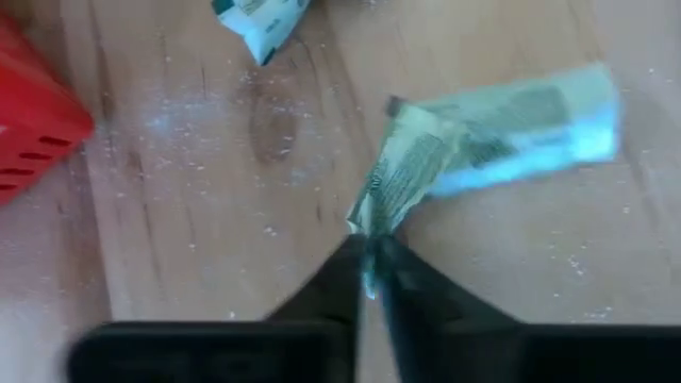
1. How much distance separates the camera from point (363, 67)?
11.4 centimetres
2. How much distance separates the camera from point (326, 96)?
11.3 centimetres
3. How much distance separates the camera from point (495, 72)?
11.2 centimetres
